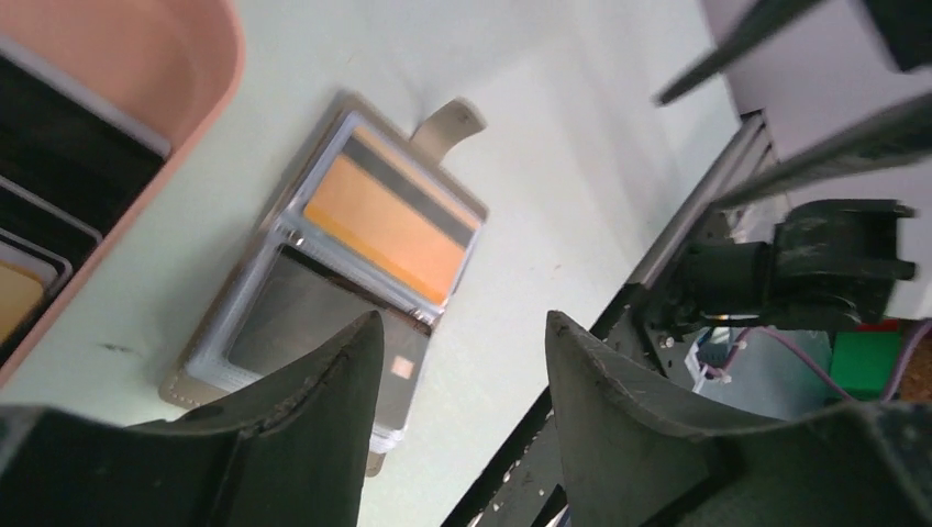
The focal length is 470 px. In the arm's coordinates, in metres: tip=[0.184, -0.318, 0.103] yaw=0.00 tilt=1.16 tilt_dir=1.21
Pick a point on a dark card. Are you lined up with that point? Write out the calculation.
Dark card: pixel (312, 331)
Where the gripper would land if it went straight down: (336, 325)
Gap right in the picture ≈ -0.018 m
Gap up in the picture ≈ -0.002 m
Picture right, in the arm's axes = (cos(yaw), sin(yaw)) = (cos(0.00), sin(0.00)) = (1.000, 0.000)
Picture up, in the arm's axes = (-sin(yaw), cos(yaw)) = (0.000, 1.000)
Move = gap right × picture right + gap up × picture up = -0.018 × (1.000, 0.000) + (-0.002) × (0.000, 1.000) = (-0.018, -0.002) m
New position = tip + move = (0.184, -0.318) + (-0.018, -0.002) = (0.166, -0.320) m
Distance to move = √((-0.018)² + (-0.002)²) = 0.018 m
Lined up (within 0.02 m)? 0.018 < 0.02, so yes
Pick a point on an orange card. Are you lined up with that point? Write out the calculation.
Orange card: pixel (386, 230)
Where the gripper would land if it went straight down: (336, 325)
Gap right in the picture ≈ 0.017 m
Gap up in the picture ≈ 0.046 m
Picture right, in the arm's axes = (cos(yaw), sin(yaw)) = (cos(0.00), sin(0.00)) = (1.000, 0.000)
Picture up, in the arm's axes = (-sin(yaw), cos(yaw)) = (0.000, 1.000)
Move = gap right × picture right + gap up × picture up = 0.017 × (1.000, 0.000) + 0.046 × (0.000, 1.000) = (0.017, 0.046) m
New position = tip + move = (0.184, -0.318) + (0.017, 0.046) = (0.201, -0.272) m
Distance to move = √(0.017² + 0.046²) = 0.049 m
Lined up (within 0.02 m)? 0.049 ≥ 0.02, so no
